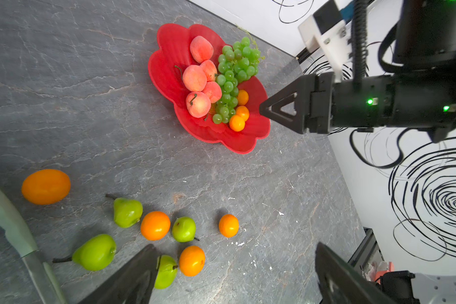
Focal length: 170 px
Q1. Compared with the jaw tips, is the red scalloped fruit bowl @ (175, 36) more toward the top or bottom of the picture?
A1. top

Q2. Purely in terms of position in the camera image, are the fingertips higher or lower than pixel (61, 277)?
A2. higher

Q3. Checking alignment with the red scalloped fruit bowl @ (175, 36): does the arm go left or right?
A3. left

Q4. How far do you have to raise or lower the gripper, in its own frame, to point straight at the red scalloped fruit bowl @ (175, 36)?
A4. up by 12.5 centimeters

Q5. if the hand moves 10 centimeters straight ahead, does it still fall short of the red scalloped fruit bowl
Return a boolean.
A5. true

